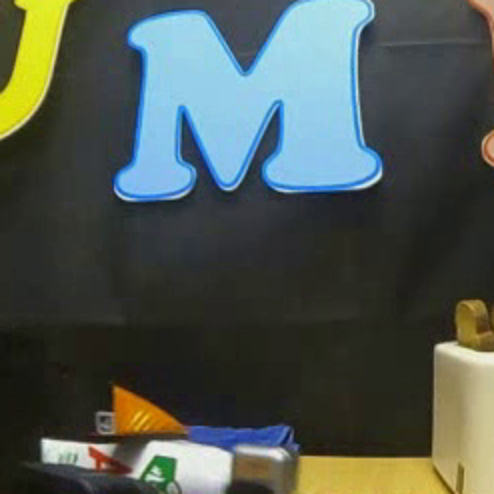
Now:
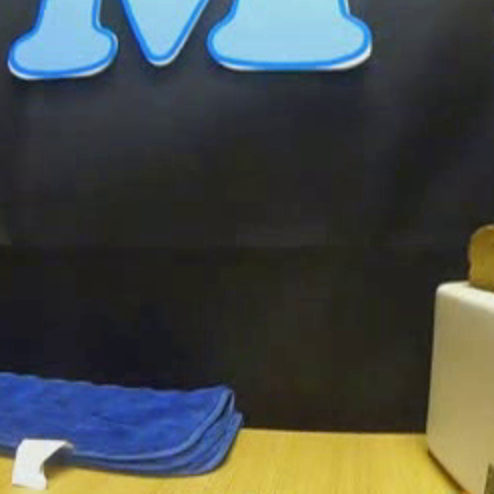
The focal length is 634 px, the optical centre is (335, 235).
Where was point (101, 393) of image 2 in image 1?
[191, 432]
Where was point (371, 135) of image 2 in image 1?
[388, 231]
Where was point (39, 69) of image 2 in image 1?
[138, 193]
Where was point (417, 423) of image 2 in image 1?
[426, 448]
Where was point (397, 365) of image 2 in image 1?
[412, 406]
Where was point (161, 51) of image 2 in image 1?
[228, 180]
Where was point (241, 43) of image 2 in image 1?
[287, 172]
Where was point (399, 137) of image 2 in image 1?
[407, 235]
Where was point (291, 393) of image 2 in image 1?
[335, 428]
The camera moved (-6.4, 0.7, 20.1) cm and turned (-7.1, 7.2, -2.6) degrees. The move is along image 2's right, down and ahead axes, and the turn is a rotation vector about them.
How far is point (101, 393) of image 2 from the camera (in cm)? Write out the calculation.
Match in image 1: (191, 432)
Lens distortion: too large to triangulate
Depth ≈ 56.6 cm
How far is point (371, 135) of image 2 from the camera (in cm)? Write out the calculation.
Match in image 1: (388, 231)
Lens distortion: too large to triangulate
Depth ≈ 57.0 cm
